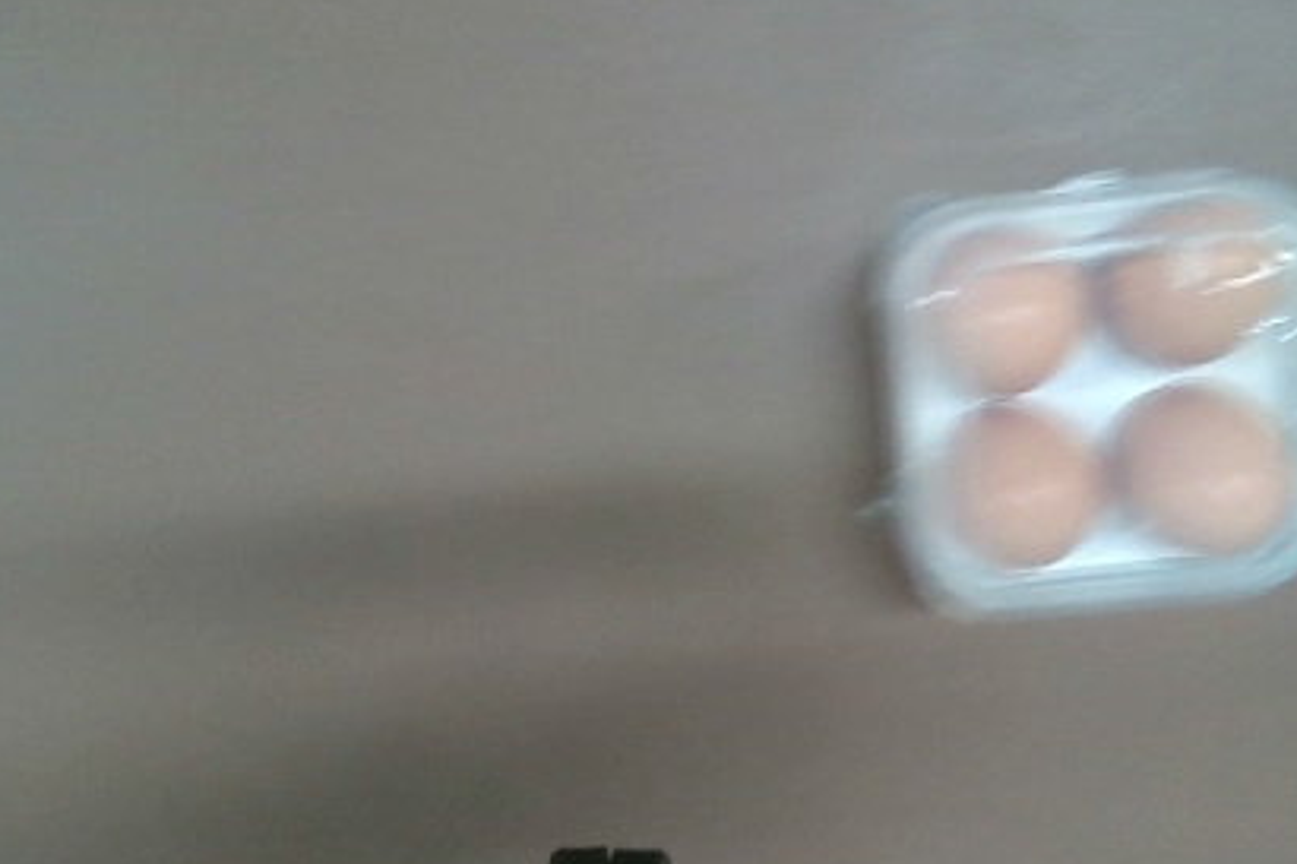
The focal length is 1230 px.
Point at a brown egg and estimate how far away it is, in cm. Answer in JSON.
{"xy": [1200, 457], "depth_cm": 29.0}
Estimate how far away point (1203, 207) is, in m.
0.284
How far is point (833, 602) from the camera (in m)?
0.349
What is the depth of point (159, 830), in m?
0.373
